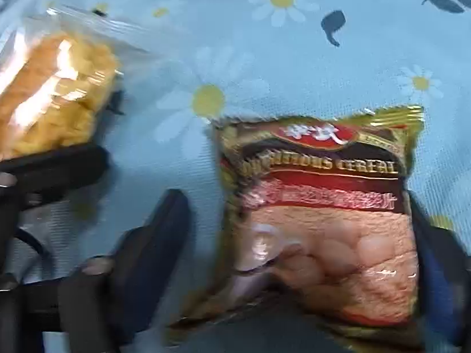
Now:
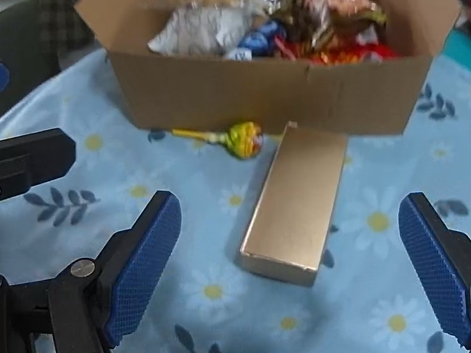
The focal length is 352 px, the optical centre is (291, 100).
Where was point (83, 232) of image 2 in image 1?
[7, 14]
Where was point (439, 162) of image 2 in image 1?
out of view
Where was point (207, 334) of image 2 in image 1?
hidden
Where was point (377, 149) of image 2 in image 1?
out of view
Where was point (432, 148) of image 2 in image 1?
out of view
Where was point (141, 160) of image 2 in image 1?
out of view
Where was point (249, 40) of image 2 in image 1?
out of view
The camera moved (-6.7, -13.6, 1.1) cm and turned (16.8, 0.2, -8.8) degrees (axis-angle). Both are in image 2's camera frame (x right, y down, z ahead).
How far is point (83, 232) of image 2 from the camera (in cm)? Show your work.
Same point in image 1: (7, 14)
Lens distortion: too large to triangulate
Estimated depth: about 20.9 cm
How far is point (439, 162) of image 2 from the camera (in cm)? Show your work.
Same point in image 1: out of view, so can't triangulate
Estimated depth: about 26.8 cm
